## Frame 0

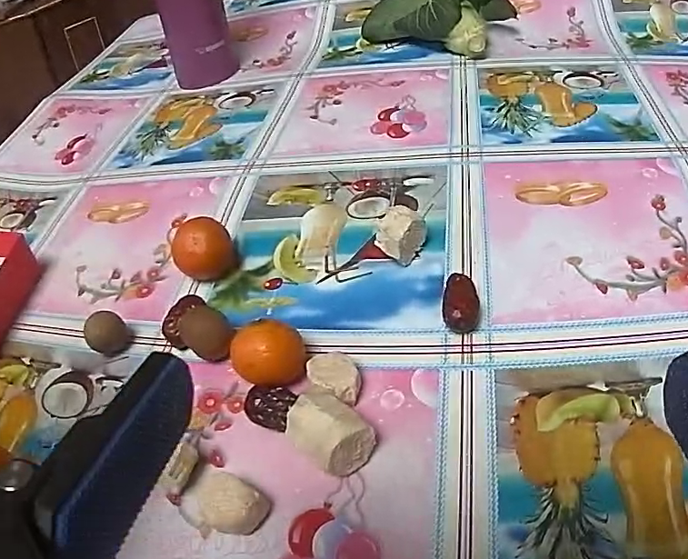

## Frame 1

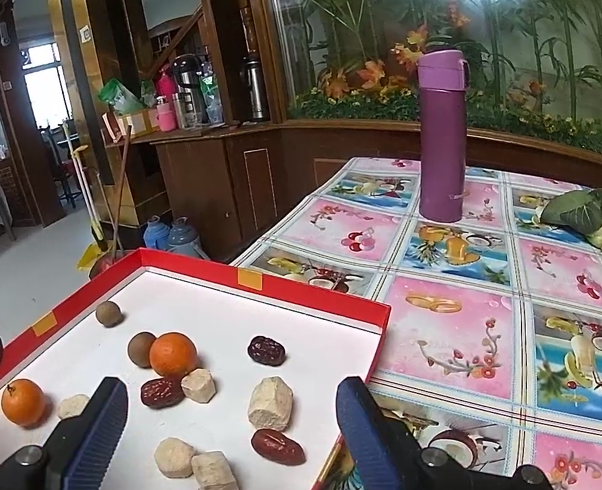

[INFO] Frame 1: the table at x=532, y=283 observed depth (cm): 33.7
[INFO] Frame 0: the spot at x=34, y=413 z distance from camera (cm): 25.4
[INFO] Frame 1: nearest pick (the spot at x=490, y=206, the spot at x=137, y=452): spot at x=137, y=452
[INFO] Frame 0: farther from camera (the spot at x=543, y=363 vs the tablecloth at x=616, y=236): tablecloth at x=616, y=236
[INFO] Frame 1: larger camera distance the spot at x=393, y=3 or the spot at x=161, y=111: spot at x=161, y=111
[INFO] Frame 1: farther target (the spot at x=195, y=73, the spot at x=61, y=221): spot at x=61, y=221
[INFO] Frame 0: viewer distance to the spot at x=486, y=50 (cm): 46.1
